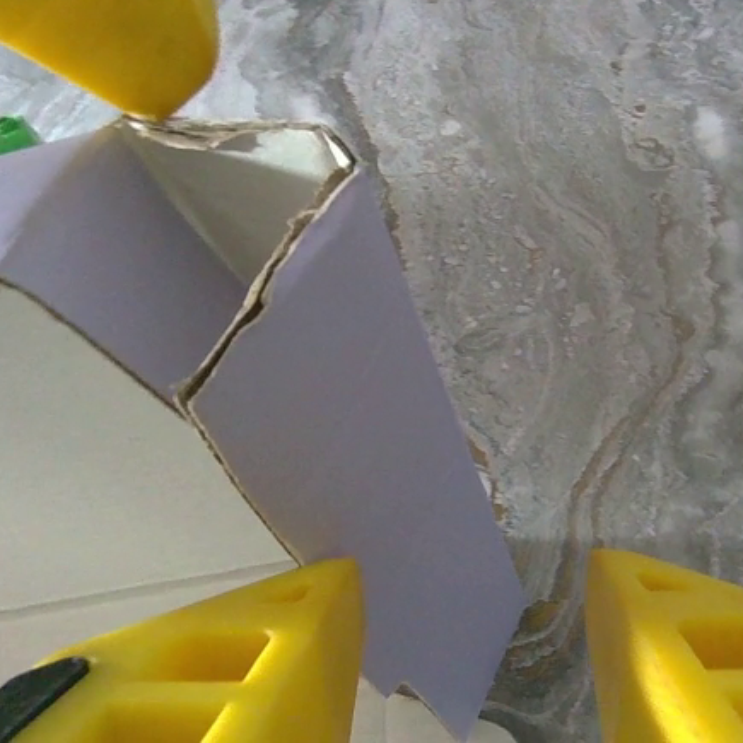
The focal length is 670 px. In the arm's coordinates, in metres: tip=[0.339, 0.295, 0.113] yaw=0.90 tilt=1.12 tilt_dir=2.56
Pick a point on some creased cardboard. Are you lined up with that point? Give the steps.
Creased cardboard: at (219, 257)
Where the gripper would land if lowered straight down: (543, 705)
Offset right in the image ~ -0.037 m
Offset up in the image ~ 0.048 m
Image right, in the arm's axes = (cos(yaw), sin(yaw)) = (cos(0.90), sin(0.90)) = (0.622, 0.783)
Image up, in the arm's axes = (-sin(yaw), cos(yaw)) = (-0.783, 0.622)
Move = offset right * image right + offset up * image up = -0.037 * (0.622, 0.783) + 0.048 * (-0.783, 0.622) = (-0.061, 0.001) m
Target = tip + move = (0.339, 0.295) + (-0.061, 0.001) = (0.278, 0.296) m
Distance to move = sqrt((-0.061)**2 + 0.001**2) = 0.061 m
Lined up (within 0.02 m)? 0.061 >= 0.02, so no
